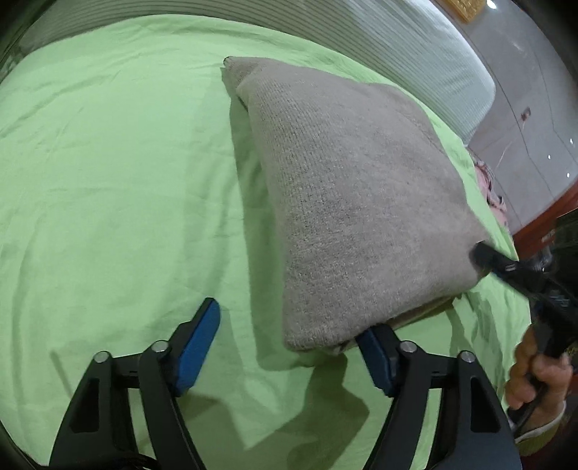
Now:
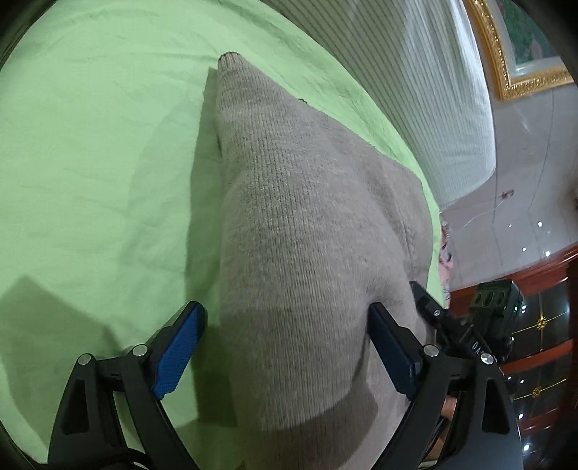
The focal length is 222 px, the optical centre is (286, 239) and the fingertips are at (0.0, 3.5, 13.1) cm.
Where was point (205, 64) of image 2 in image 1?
[217, 67]
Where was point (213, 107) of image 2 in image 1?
[231, 86]
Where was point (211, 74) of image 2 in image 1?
[222, 70]
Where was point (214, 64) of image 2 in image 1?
[222, 65]
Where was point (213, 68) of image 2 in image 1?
[223, 67]
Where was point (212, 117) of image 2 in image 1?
[233, 92]
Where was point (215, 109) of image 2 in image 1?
[233, 86]
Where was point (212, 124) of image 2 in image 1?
[235, 95]
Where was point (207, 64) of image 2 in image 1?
[218, 67]
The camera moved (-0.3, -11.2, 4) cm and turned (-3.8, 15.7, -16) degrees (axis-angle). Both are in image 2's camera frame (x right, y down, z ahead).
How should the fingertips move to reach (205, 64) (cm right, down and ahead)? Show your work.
In image 1: (217, 67)
Lens distortion: too large to triangulate
Depth by eye ≈ 13.6 cm
Right of the camera ≈ -6.9 cm
Down from the camera ≈ -14.9 cm
From the fingertips = (right, down, depth) - fingertips = (-6.9, -14.9, 13.6) - (0.0, 3.5, 13.1) = (-6.9, -18.4, 0.5) cm
Between the fingers? no
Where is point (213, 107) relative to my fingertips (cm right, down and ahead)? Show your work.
In image 1: (231, 86)
Lens distortion: too large to triangulate
Depth by eye ≈ 14.1 cm
Right of the camera ≈ -5.6 cm
Down from the camera ≈ -10.1 cm
From the fingertips = (right, down, depth) - fingertips = (-5.6, -10.1, 14.1) - (0.0, 3.5, 13.1) = (-5.6, -13.6, 1.0) cm
Between the fingers? no
